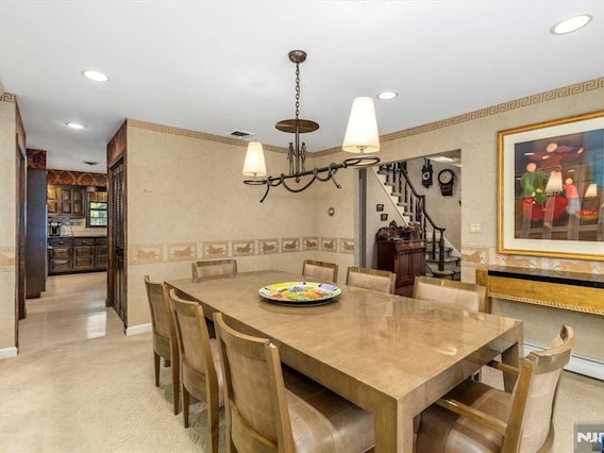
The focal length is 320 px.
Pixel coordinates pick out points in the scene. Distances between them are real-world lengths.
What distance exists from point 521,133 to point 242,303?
9.88 ft

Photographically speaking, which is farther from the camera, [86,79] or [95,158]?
[95,158]

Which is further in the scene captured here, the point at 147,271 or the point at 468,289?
the point at 147,271

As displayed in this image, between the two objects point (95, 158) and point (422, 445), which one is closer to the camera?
point (422, 445)

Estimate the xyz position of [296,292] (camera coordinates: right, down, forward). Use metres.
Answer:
(-0.04, 0.46, 2.19)

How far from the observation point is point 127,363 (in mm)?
2974

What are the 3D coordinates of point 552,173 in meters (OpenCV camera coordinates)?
(2.25, -0.47, 2.88)

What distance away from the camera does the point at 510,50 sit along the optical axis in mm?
2205

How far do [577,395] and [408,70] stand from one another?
2782 millimetres

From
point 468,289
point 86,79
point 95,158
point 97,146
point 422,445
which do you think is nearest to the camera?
point 422,445

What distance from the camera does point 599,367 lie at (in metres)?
2.65

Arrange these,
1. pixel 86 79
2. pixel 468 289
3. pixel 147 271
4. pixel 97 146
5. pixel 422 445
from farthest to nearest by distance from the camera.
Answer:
pixel 97 146 → pixel 147 271 → pixel 86 79 → pixel 468 289 → pixel 422 445

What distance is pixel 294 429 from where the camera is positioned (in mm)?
1243

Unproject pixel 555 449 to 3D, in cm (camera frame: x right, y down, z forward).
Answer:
(145, 128, 183)

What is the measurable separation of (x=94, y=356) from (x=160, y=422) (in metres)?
1.51

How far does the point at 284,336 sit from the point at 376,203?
4469 mm

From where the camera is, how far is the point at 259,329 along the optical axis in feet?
5.16

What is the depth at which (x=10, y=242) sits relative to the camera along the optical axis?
310 cm

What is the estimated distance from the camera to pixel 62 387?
8.29 ft

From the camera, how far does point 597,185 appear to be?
2638mm

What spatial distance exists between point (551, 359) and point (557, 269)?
94.2 inches

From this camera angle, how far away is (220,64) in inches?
94.4

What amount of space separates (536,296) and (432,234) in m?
4.10
